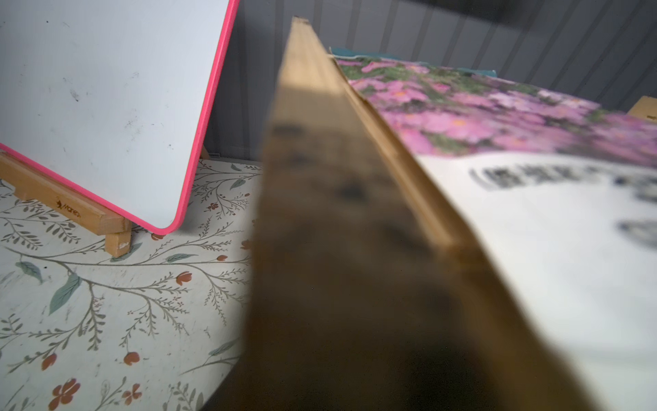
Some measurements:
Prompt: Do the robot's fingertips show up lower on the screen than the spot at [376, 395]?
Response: No.

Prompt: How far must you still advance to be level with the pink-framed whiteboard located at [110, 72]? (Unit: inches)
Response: 7.6 inches from the fingertips.

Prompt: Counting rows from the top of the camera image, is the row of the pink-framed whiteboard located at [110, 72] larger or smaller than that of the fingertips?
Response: The row number is smaller for the pink-framed whiteboard located at [110, 72].

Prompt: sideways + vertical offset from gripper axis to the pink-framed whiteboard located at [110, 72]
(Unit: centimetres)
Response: Shift 21.1 centimetres to the left and 9.5 centimetres up.

